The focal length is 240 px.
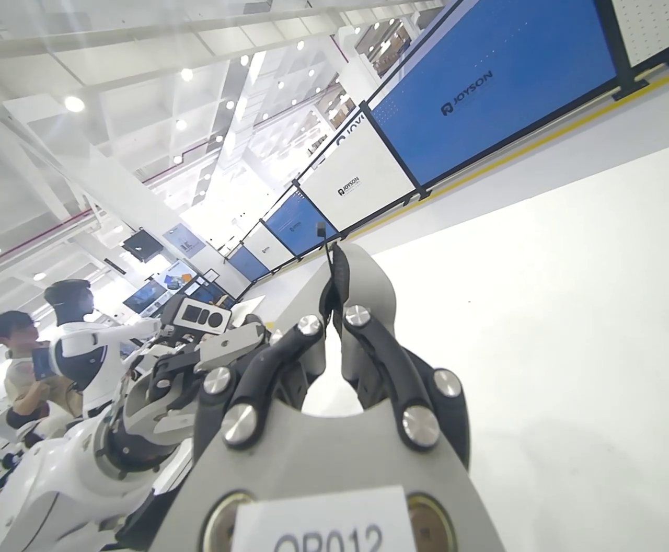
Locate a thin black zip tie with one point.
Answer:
(319, 227)

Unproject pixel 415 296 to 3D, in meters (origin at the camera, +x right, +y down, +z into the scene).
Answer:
(0.115, 0.067, 0.417)

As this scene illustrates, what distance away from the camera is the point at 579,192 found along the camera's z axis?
0.34 metres

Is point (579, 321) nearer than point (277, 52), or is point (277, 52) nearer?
point (579, 321)

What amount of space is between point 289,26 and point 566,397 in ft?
17.67

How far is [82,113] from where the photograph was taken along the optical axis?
110.83 inches

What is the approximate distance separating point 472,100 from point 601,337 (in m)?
1.89

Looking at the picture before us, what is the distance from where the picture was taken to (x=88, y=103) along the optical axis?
9.112ft

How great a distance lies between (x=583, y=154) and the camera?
4.041 ft

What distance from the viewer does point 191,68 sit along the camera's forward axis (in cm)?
305.6

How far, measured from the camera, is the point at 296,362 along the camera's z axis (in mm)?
80

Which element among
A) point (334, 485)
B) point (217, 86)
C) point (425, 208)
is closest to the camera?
point (334, 485)

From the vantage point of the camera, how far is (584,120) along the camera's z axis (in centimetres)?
140.4

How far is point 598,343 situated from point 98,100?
469.2 cm

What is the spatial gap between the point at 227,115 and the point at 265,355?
18.991 ft

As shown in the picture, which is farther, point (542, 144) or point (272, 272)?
point (272, 272)

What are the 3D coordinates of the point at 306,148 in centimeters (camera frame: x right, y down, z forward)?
(-107.0, -265.1, 555.1)

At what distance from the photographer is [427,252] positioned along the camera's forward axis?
491 millimetres
